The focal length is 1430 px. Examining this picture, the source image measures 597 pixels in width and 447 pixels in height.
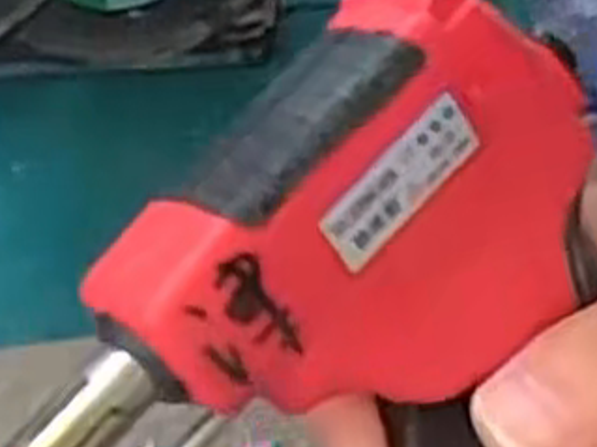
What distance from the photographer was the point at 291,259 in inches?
9.05

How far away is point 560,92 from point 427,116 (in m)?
0.035

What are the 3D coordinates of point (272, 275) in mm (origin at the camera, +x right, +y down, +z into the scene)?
(-4, 8, 229)

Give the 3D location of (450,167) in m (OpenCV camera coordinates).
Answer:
(0.025, -0.010, 0.244)

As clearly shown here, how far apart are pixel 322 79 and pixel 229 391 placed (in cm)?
5.4

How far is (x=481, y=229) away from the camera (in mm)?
251

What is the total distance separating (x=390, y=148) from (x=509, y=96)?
0.028 meters

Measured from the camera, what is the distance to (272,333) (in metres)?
0.230

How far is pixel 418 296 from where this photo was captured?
9.63 inches

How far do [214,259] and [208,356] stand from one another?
0.015 meters

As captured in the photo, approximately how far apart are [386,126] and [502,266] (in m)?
0.037

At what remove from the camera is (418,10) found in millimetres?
239

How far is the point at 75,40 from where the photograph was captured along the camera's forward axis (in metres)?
0.513

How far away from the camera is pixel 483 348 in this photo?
0.255 metres

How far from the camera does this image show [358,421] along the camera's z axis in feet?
0.836

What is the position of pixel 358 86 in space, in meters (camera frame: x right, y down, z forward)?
(0.010, -0.022, 0.233)

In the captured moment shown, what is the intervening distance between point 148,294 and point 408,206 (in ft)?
0.155

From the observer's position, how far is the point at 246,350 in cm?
22.9
